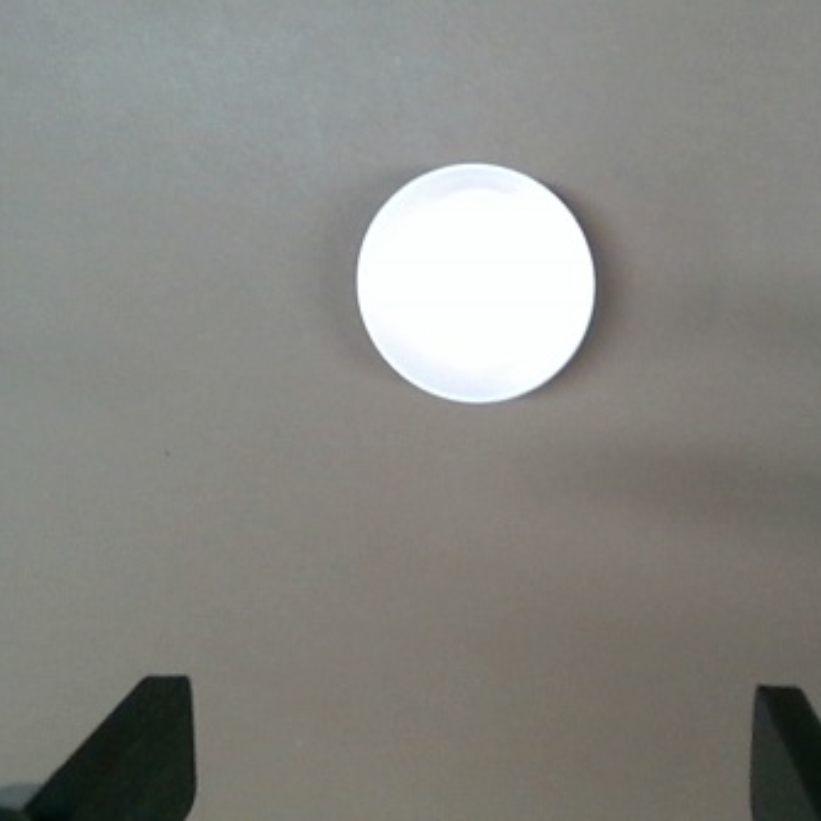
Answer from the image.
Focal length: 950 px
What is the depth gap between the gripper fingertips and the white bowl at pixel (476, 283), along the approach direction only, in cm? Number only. 36.2
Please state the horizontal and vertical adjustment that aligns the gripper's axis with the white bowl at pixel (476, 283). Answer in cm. left by 2.2, then up by 8.4
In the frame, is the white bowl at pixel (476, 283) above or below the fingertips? above
